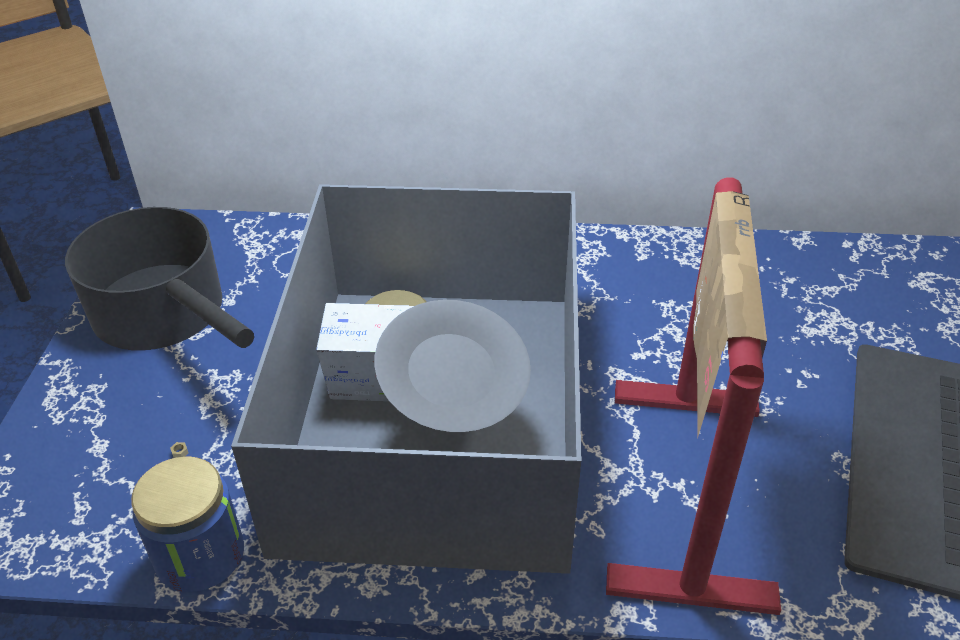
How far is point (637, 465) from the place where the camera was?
39.30 inches

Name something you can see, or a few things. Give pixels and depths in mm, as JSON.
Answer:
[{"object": "plate", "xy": [452, 365], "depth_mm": 968}, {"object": "pot", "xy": [146, 262], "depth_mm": 1245}]

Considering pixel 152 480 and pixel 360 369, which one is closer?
pixel 152 480

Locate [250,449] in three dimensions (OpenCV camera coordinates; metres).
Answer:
(-0.198, 0.112, 0.804)

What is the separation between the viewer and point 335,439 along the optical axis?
40.37 inches

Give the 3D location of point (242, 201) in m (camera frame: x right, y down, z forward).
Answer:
(-0.358, -0.179, 1.409)

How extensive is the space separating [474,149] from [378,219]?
0.840 feet

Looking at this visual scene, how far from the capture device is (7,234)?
2.507m

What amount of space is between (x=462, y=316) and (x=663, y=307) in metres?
0.316

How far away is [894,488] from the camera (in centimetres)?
95.7

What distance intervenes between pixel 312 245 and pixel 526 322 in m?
0.284

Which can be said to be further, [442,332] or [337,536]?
[442,332]

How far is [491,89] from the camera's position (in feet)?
4.111

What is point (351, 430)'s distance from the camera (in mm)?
1035

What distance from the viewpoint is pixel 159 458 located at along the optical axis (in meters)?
1.012

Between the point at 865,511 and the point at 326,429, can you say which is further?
the point at 326,429

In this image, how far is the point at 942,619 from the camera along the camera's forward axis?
861 mm

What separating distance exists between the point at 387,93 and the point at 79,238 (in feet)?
1.439
